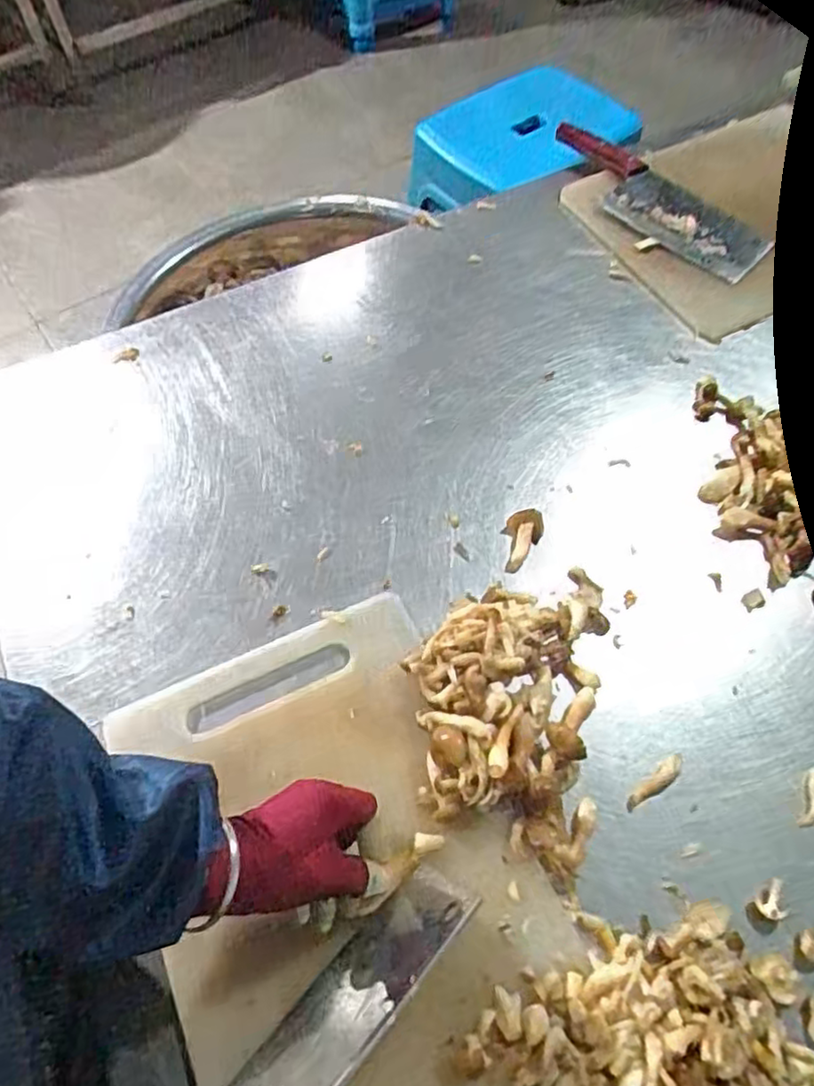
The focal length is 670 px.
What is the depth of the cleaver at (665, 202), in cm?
79.1
